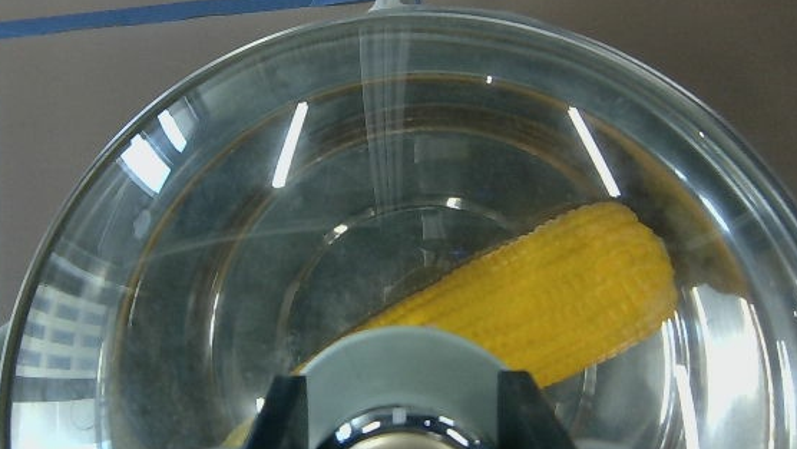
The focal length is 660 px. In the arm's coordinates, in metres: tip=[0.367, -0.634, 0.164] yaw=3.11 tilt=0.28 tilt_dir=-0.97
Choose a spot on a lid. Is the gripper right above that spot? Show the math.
Lid: pixel (321, 171)
Spot straight below the gripper: (399, 409)
Offset right in the picture ~ -0.040 m
Offset up in the picture ~ 0.071 m
Picture right, in the arm's axes = (cos(yaw), sin(yaw)) = (cos(3.11), sin(3.11)) = (-1.000, 0.032)
Picture up, in the arm's axes = (-sin(yaw), cos(yaw)) = (-0.032, -1.000)
Move = offset right * picture right + offset up * picture up = -0.040 * (-1.000, 0.032) + 0.071 * (-0.032, -1.000) = (0.038, -0.072) m
Target = tip + move = (0.367, -0.634) + (0.038, -0.072) = (0.405, -0.706) m
Distance to move = sqrt(0.038**2 + (-0.072)**2) = 0.081 m
Lined up (within 0.02 m)? 0.081 >= 0.02, so no
